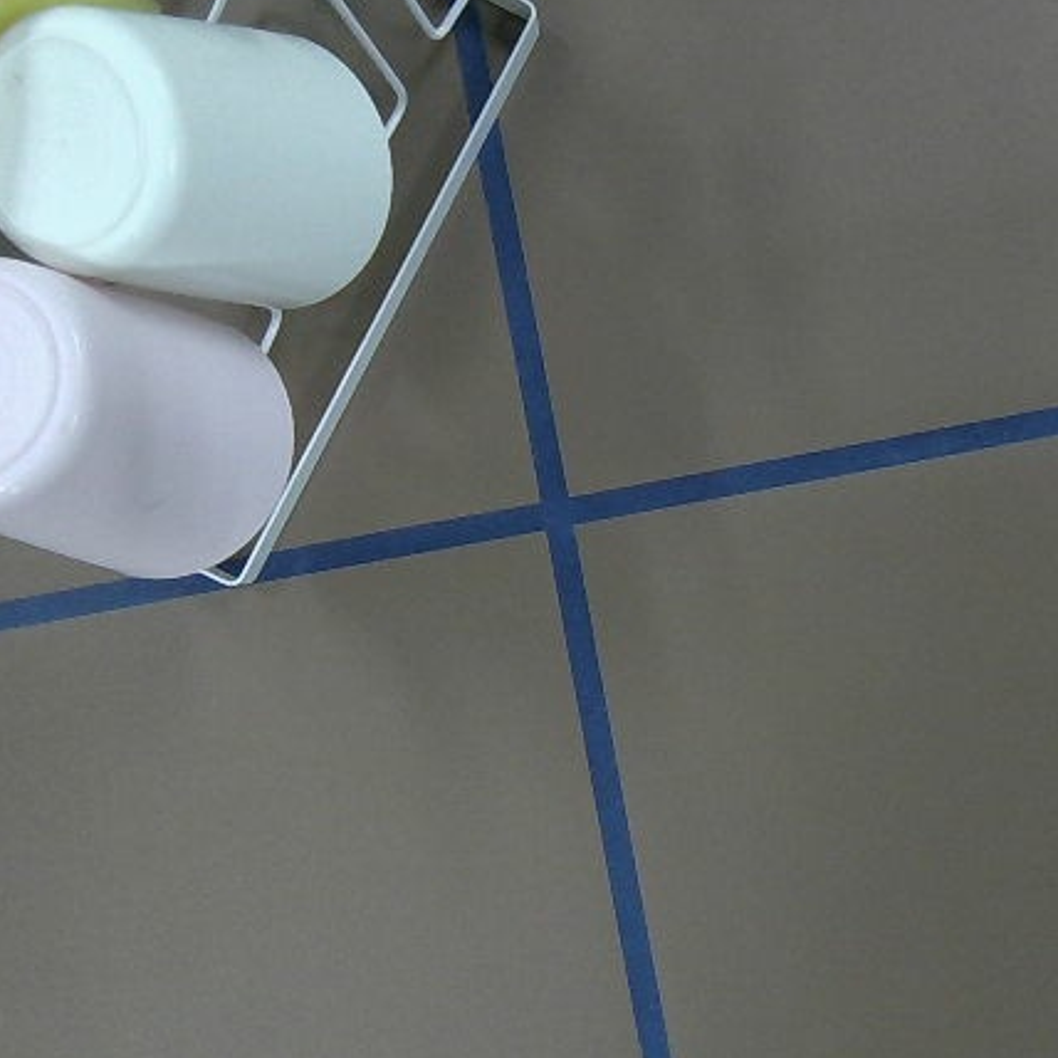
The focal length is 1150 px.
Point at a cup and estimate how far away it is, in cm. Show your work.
Position in the image: (87, 421)
Opposite edges: (34, 542), (115, 290)
Apparent size = sqrt((115 - 34)^2 + (542 - 290)^2) = 265 px
True size ≈ 5.5 cm
Distance = focal length * true size / apparent size = 1150 * 5.5 / 265 = 23.9 cm
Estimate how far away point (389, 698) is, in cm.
39.0
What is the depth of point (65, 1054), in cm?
38.9
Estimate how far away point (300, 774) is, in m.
0.39
